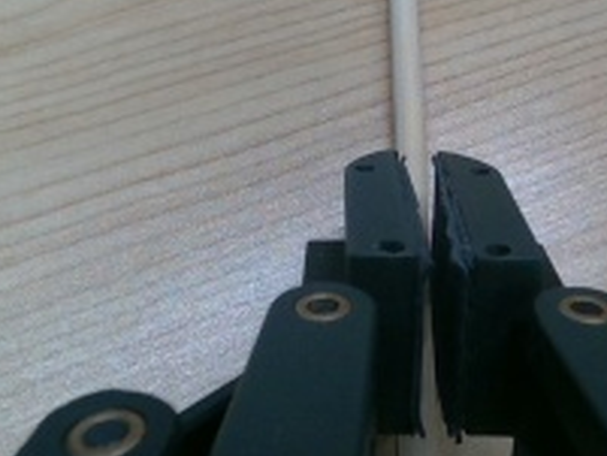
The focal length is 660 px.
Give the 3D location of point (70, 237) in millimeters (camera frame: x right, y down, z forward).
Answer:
(-39, 1, 115)

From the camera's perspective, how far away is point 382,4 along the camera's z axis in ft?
0.439

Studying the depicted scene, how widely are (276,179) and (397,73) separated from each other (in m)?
0.032

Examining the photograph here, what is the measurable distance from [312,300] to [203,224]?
44 millimetres

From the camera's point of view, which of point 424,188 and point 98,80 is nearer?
point 424,188

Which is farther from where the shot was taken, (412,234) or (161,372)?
(161,372)

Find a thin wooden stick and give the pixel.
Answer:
(406, 40)

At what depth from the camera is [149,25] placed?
0.131 metres

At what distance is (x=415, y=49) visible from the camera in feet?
0.416

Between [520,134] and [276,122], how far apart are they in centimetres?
4.7

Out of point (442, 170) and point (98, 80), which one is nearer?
point (442, 170)

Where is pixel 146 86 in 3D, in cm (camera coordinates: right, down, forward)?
(-2.9, -2.7, 12.6)

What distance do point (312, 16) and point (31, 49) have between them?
0.176ft

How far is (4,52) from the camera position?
5.06 inches

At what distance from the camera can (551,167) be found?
0.394ft

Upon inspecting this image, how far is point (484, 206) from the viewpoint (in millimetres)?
87

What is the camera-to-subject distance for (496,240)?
0.080 m

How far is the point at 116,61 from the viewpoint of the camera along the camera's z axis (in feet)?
0.420
